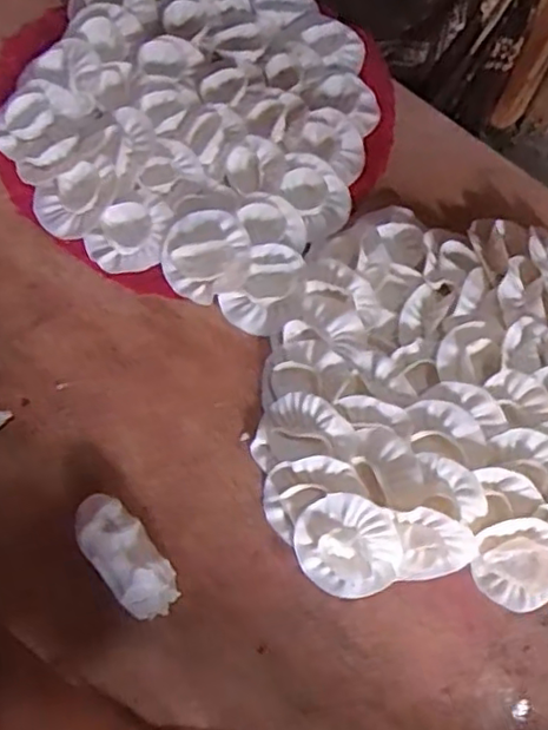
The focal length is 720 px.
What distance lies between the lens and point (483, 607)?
51.2 centimetres

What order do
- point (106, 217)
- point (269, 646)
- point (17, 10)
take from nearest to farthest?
1. point (269, 646)
2. point (106, 217)
3. point (17, 10)

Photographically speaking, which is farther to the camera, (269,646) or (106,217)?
(106,217)

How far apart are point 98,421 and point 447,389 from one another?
0.862 feet

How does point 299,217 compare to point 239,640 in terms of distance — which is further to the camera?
point 299,217

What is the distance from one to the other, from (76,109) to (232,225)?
17.5cm

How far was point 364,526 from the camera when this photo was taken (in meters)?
0.500

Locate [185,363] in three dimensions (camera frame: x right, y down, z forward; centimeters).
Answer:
(-6.9, -0.1, 56.8)

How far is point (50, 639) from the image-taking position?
49.2cm

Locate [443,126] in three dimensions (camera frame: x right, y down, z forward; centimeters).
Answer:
(15.5, -21.7, 67.7)

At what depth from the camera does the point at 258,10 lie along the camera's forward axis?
26.76 inches

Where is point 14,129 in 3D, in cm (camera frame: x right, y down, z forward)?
(-21.5, -19.5, 61.0)

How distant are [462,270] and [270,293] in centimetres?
15.6

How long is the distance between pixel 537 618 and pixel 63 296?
17.08 inches

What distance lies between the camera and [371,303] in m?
0.571

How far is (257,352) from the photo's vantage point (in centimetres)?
57.4

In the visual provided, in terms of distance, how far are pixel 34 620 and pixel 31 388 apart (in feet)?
0.560

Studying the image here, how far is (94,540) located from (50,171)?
1.003 ft

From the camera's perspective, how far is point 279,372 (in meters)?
0.555

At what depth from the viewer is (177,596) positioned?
49.0 centimetres

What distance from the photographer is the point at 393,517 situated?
49.8 centimetres

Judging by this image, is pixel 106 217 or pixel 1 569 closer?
pixel 1 569

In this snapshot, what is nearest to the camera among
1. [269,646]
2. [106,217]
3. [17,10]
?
[269,646]
